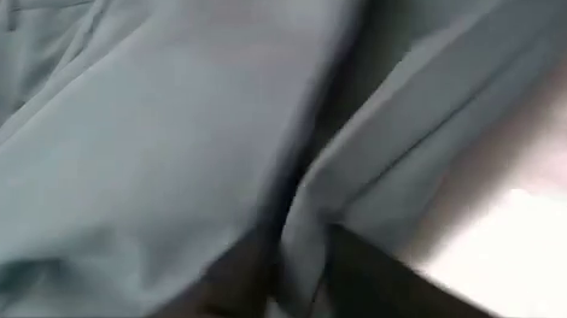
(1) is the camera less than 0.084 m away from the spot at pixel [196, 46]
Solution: No
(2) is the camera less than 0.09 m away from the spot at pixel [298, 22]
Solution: No
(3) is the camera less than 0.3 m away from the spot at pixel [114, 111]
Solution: Yes
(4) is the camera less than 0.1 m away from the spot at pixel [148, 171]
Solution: No
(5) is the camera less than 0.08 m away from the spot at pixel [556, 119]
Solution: No
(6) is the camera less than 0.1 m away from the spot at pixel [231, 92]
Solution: No
